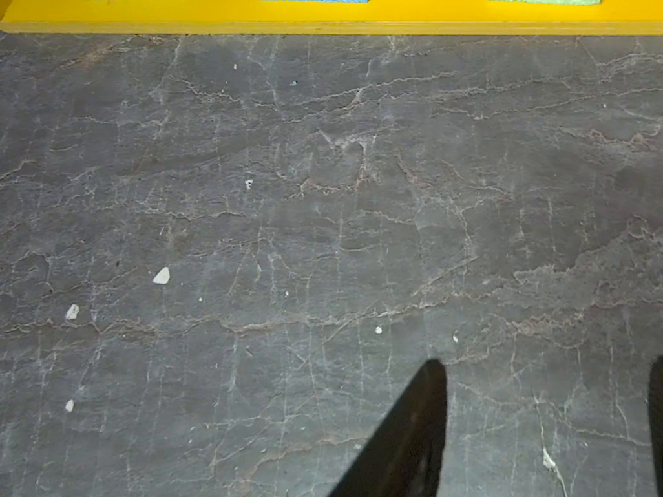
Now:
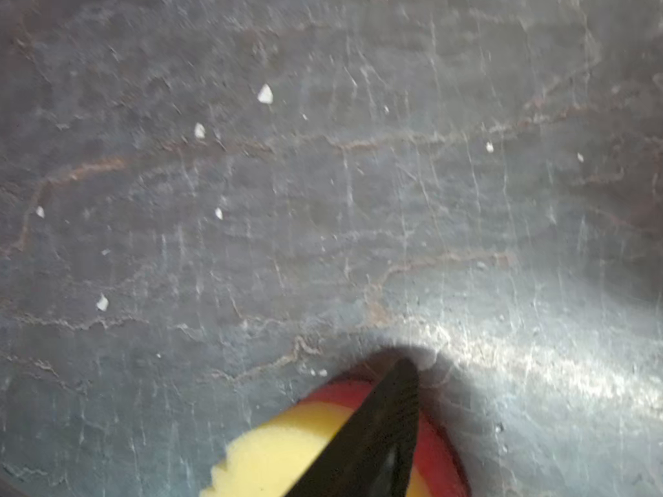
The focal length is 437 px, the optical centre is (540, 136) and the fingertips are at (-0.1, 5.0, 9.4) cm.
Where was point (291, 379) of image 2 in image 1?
out of view
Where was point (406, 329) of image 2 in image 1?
out of view
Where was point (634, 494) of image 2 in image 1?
out of view
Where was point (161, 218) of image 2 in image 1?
out of view
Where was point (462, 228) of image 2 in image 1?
[343, 409]
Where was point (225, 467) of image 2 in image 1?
out of view
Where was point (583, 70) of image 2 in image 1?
[462, 265]
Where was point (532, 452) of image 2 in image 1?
out of view
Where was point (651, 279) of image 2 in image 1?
[508, 450]
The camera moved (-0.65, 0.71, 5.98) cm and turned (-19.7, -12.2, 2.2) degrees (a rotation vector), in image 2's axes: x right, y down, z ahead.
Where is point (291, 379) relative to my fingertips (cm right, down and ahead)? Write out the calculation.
Match in image 1: out of view, so can't triangulate
Estimated depth ≈ 20.5 cm
Right of the camera ≈ -11.7 cm
Down from the camera ≈ 10.7 cm
From the fingertips = (right, down, depth) - fingertips = (-11.7, 10.7, 20.5) - (-0.1, 5.0, 9.4) = (-11.6, 5.7, 11.1) cm
Between the fingers? no
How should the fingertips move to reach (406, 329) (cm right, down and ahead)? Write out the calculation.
Match in image 1: out of view, so can't triangulate
Estimated depth ≈ 18.8 cm
Right of the camera ≈ -5.8 cm
Down from the camera ≈ 7.8 cm
From the fingertips = (right, down, depth) - fingertips = (-5.8, 7.8, 18.8) - (-0.1, 5.0, 9.4) = (-5.7, 2.8, 9.4) cm
Between the fingers? no
